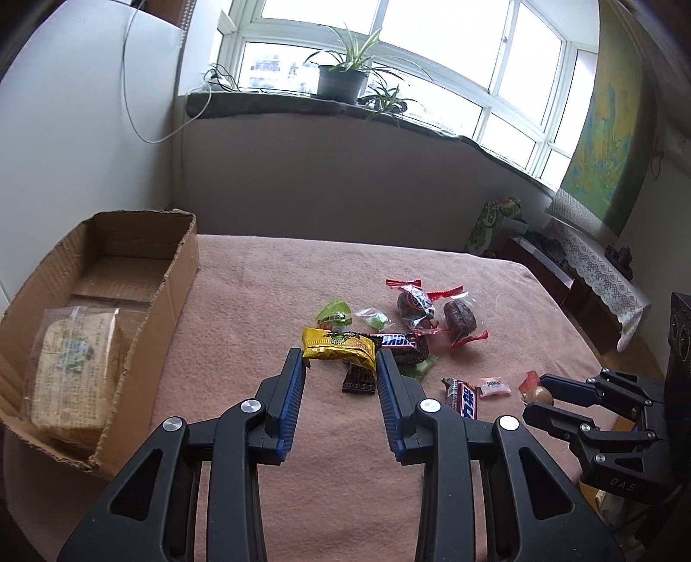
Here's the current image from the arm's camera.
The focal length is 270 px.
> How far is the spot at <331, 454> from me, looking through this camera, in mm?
Approximately 162 mm.
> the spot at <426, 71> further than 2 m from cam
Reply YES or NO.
NO.
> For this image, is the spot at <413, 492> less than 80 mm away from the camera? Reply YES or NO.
NO.
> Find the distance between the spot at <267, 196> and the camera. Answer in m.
Approximately 0.730 m.
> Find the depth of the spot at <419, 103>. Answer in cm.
Approximately 120.4 cm.
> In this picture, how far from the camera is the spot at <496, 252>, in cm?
Approximately 92.6 cm.
